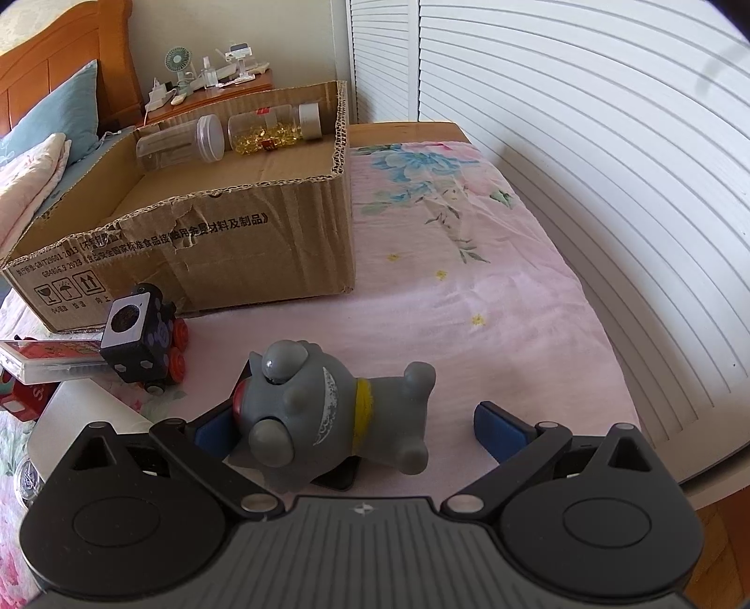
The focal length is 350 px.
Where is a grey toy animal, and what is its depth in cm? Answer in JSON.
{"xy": [303, 413], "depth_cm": 10.1}
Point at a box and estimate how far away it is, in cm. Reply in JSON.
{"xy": [258, 227], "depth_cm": 15.5}
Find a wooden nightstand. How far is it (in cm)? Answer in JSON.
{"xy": [201, 98], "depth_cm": 86.8}
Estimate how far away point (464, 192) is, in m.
0.263
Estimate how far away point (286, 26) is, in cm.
99.2
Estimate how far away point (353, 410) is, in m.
0.108
